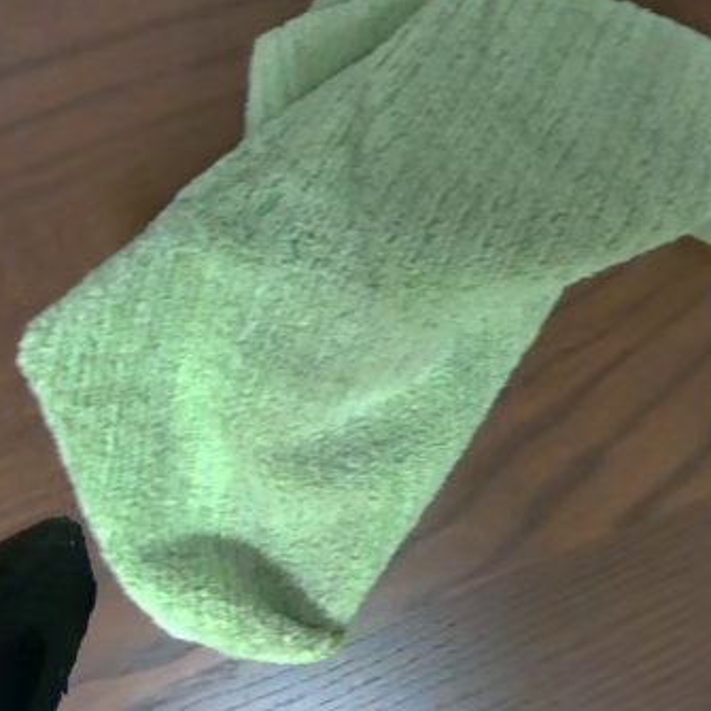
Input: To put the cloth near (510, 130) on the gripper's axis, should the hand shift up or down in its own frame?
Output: Up.
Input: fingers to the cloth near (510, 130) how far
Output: Roughly 5.4in.
